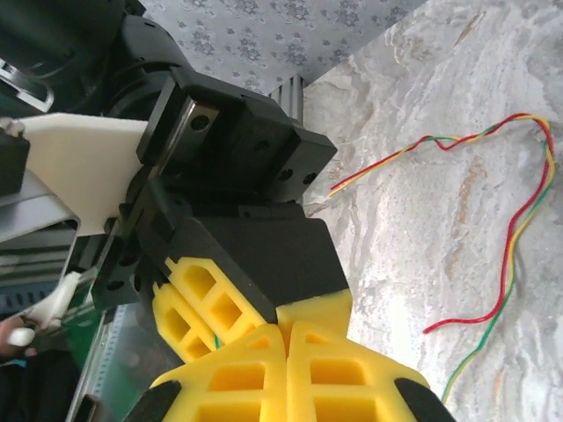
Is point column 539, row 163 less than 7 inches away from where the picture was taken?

no

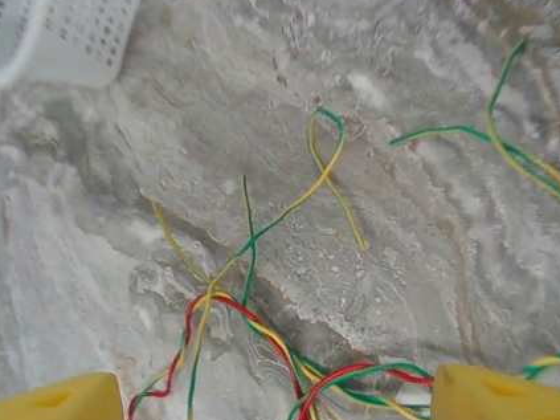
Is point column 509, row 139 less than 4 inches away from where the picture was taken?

no

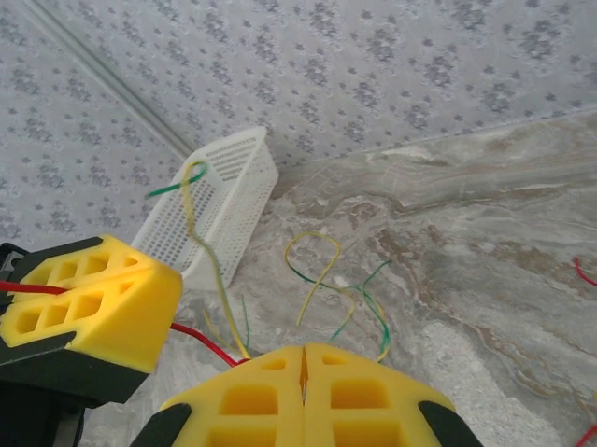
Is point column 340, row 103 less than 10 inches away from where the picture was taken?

no

